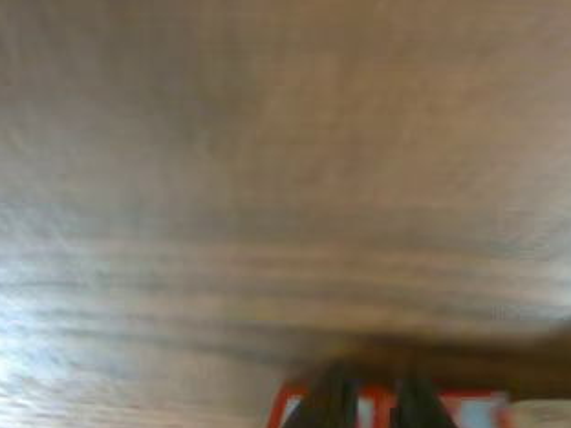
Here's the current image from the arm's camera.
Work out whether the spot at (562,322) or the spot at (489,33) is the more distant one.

The spot at (562,322)

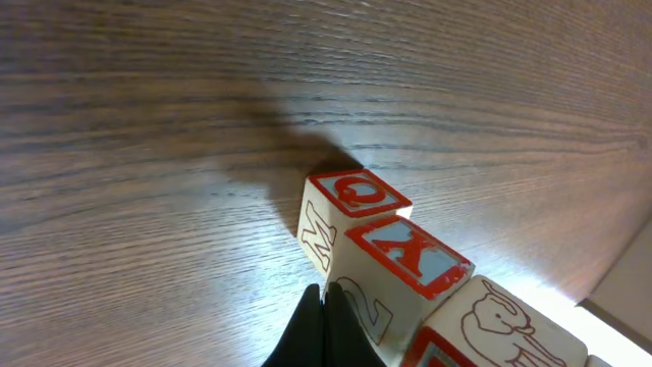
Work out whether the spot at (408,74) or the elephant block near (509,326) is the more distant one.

The spot at (408,74)

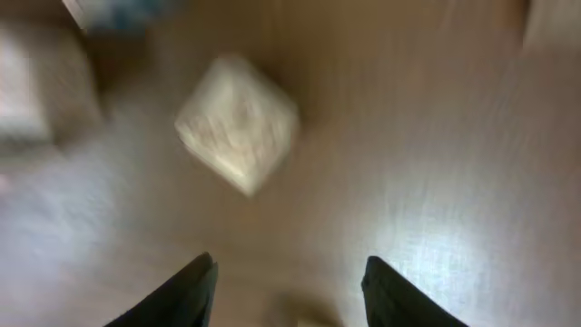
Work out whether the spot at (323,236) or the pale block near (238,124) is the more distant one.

The spot at (323,236)

